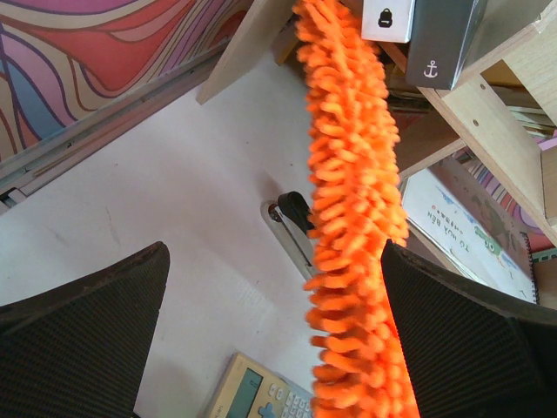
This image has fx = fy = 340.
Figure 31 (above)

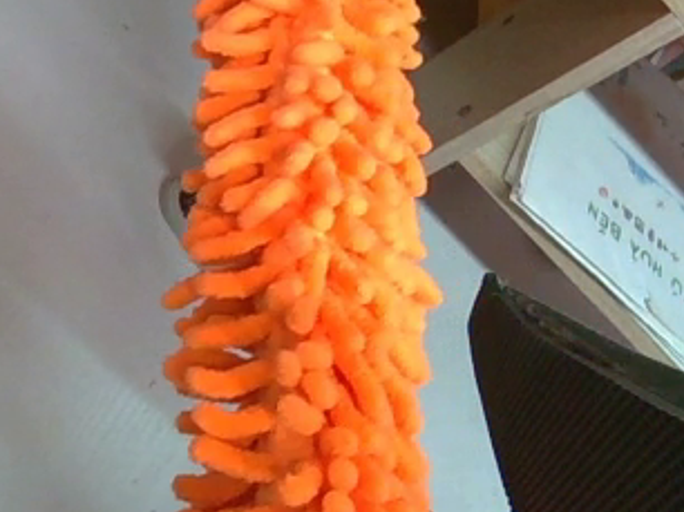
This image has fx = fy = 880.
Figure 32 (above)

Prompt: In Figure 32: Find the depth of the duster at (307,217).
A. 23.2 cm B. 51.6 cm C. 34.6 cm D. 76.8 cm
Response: A

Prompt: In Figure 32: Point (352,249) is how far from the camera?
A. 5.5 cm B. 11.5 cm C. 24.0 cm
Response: C

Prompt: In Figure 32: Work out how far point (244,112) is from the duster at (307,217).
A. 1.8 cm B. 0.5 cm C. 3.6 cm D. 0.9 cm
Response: C

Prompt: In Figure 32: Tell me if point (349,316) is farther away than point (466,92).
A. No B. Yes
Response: A

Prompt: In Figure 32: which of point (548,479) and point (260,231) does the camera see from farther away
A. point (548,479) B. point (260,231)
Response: B

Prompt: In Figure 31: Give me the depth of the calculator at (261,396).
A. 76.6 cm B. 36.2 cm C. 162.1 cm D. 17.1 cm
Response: B

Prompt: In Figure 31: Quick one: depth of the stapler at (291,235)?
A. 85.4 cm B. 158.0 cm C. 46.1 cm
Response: C

